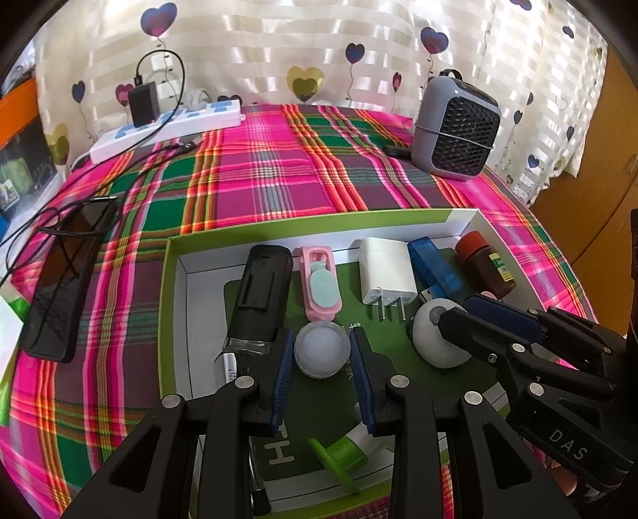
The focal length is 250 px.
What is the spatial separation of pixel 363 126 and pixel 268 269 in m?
0.34

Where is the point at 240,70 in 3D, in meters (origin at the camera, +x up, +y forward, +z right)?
(0.339, 0.297, -0.132)

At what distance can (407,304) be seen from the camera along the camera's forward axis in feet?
0.50

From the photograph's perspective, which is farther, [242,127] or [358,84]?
[358,84]

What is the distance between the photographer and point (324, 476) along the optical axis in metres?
0.09

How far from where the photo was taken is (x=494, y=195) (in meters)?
0.29

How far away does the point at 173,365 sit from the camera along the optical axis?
93mm

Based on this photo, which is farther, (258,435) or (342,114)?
(342,114)

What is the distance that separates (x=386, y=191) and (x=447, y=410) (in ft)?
0.69

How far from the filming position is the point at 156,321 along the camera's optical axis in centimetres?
12.4

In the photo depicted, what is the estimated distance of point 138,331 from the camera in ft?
0.39

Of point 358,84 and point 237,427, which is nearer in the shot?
point 237,427

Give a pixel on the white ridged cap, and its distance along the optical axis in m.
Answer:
(321,353), 0.111 m

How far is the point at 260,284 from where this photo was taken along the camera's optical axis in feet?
0.41

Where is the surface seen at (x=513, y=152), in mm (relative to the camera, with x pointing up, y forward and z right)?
(416, 582, 683)

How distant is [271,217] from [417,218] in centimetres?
11.0

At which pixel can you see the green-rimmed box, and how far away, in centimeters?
[307, 222], 14.2 centimeters

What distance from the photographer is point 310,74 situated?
0.34 metres

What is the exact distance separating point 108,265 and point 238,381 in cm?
15.7
